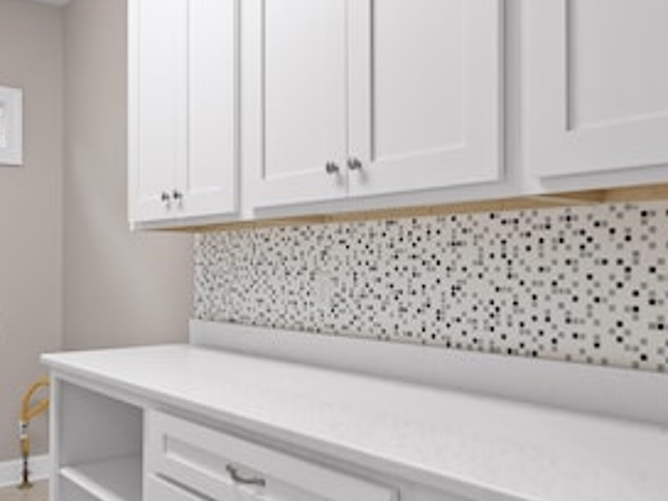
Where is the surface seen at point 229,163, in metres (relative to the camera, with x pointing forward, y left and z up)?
(2.04, 0.32, 0.26)

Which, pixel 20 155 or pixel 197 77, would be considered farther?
pixel 20 155

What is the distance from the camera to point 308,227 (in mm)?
2291

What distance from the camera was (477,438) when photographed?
124 cm

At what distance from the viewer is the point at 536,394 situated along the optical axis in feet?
5.16

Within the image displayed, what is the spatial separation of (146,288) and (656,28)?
259 cm

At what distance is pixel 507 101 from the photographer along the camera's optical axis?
1349 mm

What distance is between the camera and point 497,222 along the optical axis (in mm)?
1732

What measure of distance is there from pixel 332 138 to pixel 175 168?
78 cm

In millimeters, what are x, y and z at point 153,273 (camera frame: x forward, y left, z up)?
(3173, 860, -115)

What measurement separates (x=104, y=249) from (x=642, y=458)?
302 centimetres

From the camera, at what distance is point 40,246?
12.8 feet

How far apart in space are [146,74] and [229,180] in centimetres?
67

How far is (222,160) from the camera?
2072 mm

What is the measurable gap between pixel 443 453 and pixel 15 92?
356 cm

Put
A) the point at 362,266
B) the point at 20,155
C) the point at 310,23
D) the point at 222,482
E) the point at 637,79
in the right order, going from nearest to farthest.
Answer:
the point at 637,79 → the point at 222,482 → the point at 310,23 → the point at 362,266 → the point at 20,155

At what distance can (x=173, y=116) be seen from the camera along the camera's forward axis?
2288 millimetres

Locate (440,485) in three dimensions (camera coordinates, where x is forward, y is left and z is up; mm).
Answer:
(1021, -158, -355)

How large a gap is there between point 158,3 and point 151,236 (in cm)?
118

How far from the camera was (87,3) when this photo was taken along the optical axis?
12.3 feet

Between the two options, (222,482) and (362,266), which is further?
(362,266)

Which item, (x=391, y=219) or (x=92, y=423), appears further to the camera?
(x=92, y=423)

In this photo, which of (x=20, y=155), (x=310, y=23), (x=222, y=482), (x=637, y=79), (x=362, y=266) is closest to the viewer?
(x=637, y=79)
